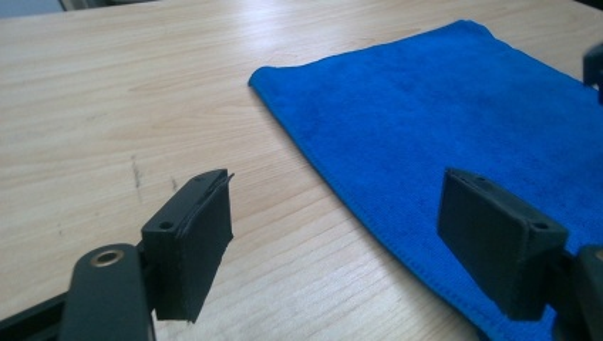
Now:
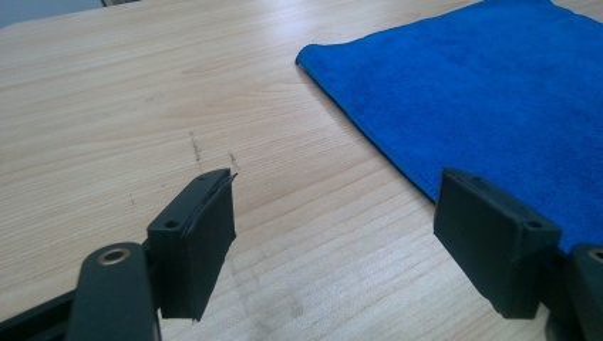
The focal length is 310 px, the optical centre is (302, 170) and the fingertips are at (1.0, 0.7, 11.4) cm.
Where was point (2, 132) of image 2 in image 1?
out of view
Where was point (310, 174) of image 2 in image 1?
[253, 202]
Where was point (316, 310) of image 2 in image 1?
out of view
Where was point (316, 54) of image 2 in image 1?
[269, 77]
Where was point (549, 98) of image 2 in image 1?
[485, 129]
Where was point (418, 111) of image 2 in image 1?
[364, 138]
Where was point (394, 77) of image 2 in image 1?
[344, 103]
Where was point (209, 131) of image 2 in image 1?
[153, 155]
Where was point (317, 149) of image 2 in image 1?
[262, 177]
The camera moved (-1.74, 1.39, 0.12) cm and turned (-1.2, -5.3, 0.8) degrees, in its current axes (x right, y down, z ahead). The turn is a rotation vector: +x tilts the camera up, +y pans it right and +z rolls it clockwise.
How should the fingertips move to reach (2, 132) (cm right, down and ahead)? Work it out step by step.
Match in image 1: out of view, so can't triangulate
Estimated depth ~ 22.0 cm
Right of the camera ~ -21.5 cm
Down from the camera ~ -2.7 cm
Offset = (right, down, depth) - fingertips = (-21.5, -2.7, 22.0) - (1.0, 0.7, 11.4) = (-22.5, -3.4, 10.6) cm
Between the fingers? no
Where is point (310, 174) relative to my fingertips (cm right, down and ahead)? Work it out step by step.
Match in image 1: (253, 202)
Lens distortion: small
Without the rotation = (253, 202) rotated by (1.2, 5.3, -0.8) degrees = (283, 196)
Parallax in x = 283 - 310 = -27 px
Pixels from centre = 283 - 302 = -19 px
Depth = (focal length * move right - pixels from centre * move ahead) / parallax = (310 * (-1.74) - (-19) * 0.12) / (-27) = (-539.4 - (-2.28)) / (-27) = -537.12 / (-27) = 19.9 cm
Right of the camera = (x - centre x) * depth / focal length = (310 - 302) * 19.9 / 310 = 0.5 cm
Down from the camera = (y - centre y) * depth / focal length = (174 - 170) * 19.9 / 310 = 0.3 cm
Offset = (right, down, depth) - fingertips = (0.5, 0.3, 19.9) - (1.0, 0.7, 11.4) = (-0.5, -0.4, 8.5) cm
Between the fingers? no
